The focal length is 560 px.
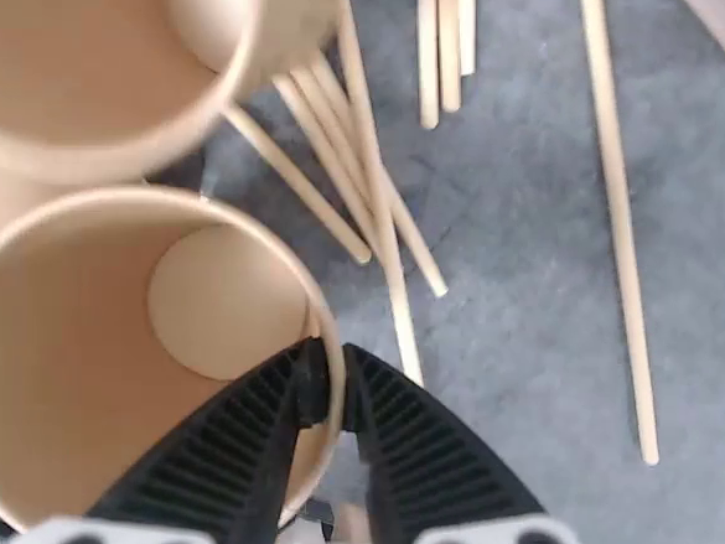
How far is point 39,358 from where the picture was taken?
148 millimetres

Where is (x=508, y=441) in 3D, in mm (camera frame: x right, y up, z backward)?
(56, -65, -213)

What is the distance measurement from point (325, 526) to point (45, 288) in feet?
0.46

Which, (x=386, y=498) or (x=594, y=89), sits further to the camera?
(x=594, y=89)

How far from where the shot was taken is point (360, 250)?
0.19 meters

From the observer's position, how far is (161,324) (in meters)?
0.19

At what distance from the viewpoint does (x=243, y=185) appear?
187 mm

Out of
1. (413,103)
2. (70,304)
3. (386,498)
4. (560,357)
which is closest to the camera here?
(386,498)

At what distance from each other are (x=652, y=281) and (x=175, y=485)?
17.1 cm

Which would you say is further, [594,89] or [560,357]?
[560,357]

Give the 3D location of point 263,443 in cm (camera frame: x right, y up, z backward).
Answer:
(-1.7, -3.0, -9.9)

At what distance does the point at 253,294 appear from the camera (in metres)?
0.19

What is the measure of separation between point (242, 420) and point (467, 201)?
114 millimetres

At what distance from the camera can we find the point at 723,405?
20.7cm

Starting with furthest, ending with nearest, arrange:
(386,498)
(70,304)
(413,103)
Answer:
(413,103) → (70,304) → (386,498)

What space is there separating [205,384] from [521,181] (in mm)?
127

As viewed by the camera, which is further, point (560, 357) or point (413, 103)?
point (560, 357)

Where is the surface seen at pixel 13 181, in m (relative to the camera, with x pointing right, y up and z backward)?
(-0.111, 0.029, -0.181)

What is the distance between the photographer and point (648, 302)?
196 millimetres

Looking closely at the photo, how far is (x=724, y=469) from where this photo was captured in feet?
0.70

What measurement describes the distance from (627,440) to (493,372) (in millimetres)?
59

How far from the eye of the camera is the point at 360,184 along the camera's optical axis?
18.5cm

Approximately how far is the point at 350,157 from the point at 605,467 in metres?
0.15
